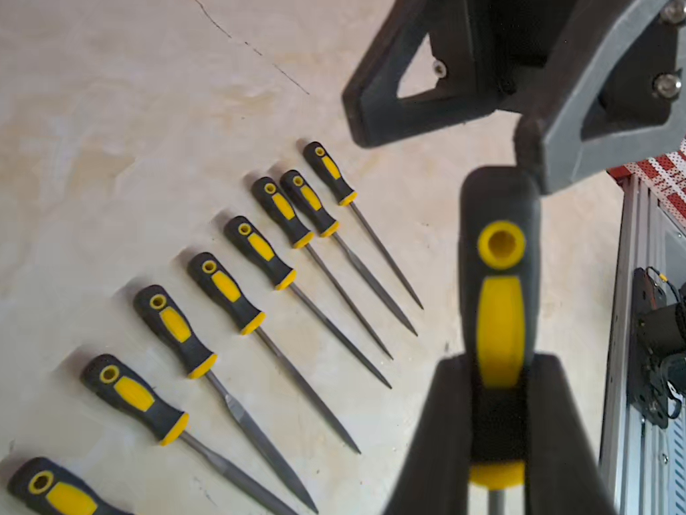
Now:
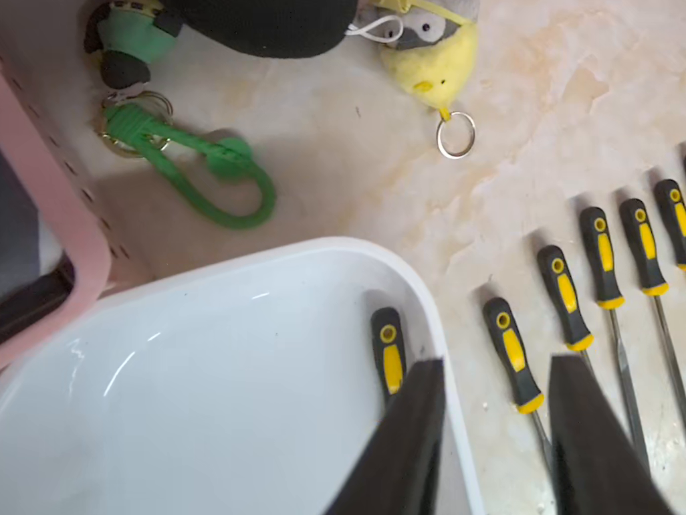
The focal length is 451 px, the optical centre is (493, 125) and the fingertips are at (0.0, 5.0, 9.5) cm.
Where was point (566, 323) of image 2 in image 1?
[148, 422]
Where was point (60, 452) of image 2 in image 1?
out of view
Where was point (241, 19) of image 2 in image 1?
out of view
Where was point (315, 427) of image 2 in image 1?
out of view
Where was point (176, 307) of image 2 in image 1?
out of view
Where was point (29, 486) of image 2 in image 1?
out of view
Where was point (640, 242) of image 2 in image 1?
[219, 290]
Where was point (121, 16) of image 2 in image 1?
out of view
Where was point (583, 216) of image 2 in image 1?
[137, 302]
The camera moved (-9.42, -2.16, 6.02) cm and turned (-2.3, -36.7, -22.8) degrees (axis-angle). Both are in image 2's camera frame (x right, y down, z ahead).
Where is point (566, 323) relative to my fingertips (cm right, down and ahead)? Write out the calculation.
Same point in image 1: (148, 422)
Lens distortion: small
Without the rotation = (148, 422) rotated by (2.3, 36.7, 22.8) degrees = (427, 262)
Parallax in x = 427 - 566 = -139 px
Pixels from centre = 427 - 493 = -66 px
Depth = (focal length * move right - pixels from centre * move ahead) / parallax = (451 * (-9.42) - (-66) * 6.02) / (-139) = (-4248.42 - (-397.32)) / (-139) = -3851.1 / (-139) = 27.7 cm
Right of the camera: about 4.5 cm
Down from the camera: about 11.4 cm
Offset = (right, down, depth) - fingertips = (4.5, 11.4, 27.7) - (0.0, 5.0, 9.5) = (4.5, 6.4, 18.2) cm
Between the fingers? no
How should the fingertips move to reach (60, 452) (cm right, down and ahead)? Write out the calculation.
Same point in image 1: out of view, so can't triangulate
Depth: about 18.5 cm
Right of the camera: about -17.9 cm
Down from the camera: about 12.6 cm
Offset = (right, down, depth) - fingertips = (-17.9, 12.6, 18.5) - (0.0, 5.0, 9.5) = (-17.9, 7.6, 9.0) cm
Between the fingers? no
